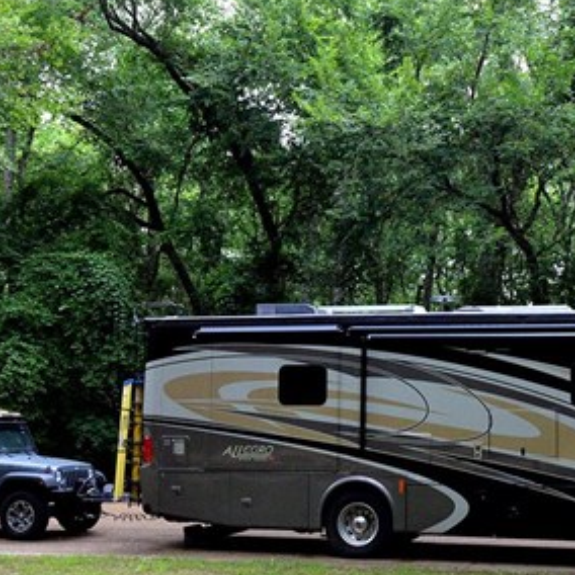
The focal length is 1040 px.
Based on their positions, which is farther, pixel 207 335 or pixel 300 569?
pixel 207 335

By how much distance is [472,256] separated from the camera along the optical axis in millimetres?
22922

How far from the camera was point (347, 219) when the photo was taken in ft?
70.8

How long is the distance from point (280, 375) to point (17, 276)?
11275 millimetres

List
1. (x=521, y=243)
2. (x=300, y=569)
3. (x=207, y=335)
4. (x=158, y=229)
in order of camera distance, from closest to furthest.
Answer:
1. (x=300, y=569)
2. (x=207, y=335)
3. (x=521, y=243)
4. (x=158, y=229)

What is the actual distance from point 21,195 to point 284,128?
6385 millimetres

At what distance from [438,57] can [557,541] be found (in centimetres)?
1141

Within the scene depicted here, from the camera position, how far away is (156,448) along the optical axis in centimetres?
1385

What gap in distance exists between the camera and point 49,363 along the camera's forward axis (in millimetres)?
22064

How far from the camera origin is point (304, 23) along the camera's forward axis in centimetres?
2335

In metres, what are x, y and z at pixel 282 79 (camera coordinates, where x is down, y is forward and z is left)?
(-4.55, 22.85, 0.11)

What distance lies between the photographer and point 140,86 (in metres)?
24.1

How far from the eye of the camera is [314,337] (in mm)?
13498

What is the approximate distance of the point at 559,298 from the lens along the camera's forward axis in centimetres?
2234

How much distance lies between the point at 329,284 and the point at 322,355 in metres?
9.66

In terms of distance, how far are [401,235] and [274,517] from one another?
9.72m

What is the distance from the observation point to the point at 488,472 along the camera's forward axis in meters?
12.6

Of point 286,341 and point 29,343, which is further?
point 29,343

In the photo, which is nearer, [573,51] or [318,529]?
[318,529]

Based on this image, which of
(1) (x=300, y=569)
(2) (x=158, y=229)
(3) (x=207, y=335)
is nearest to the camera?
(1) (x=300, y=569)

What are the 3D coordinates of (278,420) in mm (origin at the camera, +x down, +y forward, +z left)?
(1708, 13400, 119)

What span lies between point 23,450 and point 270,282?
9787 mm

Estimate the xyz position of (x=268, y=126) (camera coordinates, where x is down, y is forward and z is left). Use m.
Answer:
(-3.60, 23.32, 0.43)
